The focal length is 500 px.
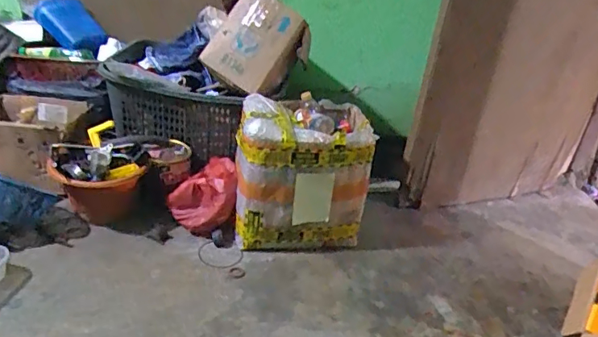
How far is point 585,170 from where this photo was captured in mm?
1802

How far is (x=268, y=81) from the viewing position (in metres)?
1.415

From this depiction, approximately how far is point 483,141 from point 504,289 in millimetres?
477

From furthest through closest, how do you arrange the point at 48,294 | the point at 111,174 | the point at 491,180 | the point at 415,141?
the point at 491,180
the point at 415,141
the point at 111,174
the point at 48,294

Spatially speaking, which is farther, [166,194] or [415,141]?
[415,141]

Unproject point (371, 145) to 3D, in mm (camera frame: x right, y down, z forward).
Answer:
(173, -55, 1193)

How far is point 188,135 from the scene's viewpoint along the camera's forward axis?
1.403m

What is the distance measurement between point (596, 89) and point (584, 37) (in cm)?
21.9

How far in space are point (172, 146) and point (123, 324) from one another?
0.553m

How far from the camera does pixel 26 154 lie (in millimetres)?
1253

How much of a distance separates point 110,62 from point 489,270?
1.149 metres

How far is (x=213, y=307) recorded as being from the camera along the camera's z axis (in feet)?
3.592

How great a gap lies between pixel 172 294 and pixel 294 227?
33.0cm

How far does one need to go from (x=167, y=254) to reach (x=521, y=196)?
1199mm

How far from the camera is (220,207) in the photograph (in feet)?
4.098

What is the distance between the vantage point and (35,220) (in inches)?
46.88

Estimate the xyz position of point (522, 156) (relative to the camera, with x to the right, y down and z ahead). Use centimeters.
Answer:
(72.8, -3.8, 161.8)

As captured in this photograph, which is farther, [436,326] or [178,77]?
[178,77]

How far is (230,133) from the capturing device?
1.403 metres

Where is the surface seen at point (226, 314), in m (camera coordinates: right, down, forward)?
(-0.158, 0.314, 1.074)

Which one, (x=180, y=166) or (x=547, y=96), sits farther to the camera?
(x=547, y=96)

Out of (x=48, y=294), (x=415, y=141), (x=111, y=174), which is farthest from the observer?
(x=415, y=141)

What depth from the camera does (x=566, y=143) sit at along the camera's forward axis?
166.9 centimetres
